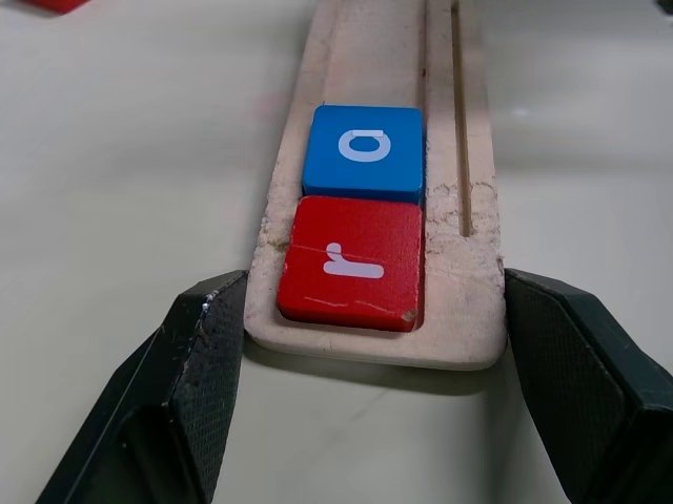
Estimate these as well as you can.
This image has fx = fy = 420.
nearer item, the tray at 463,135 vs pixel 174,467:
pixel 174,467
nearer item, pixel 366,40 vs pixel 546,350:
pixel 546,350
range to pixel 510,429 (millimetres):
96
